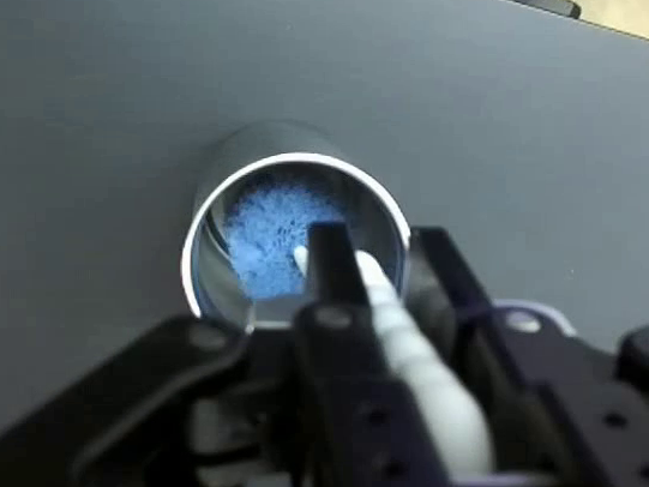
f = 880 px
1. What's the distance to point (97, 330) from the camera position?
Depth: 0.550 m.
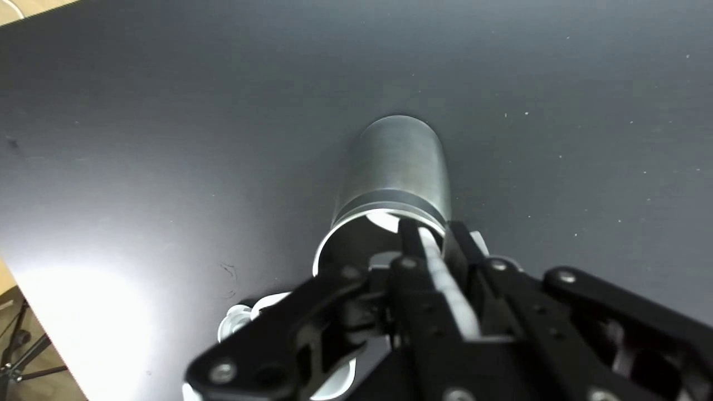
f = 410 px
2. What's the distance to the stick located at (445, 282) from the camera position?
Depth: 0.125 m.
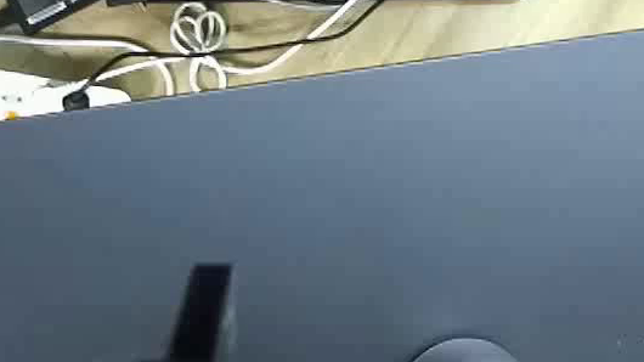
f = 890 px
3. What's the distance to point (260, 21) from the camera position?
Depth: 1.289 m.
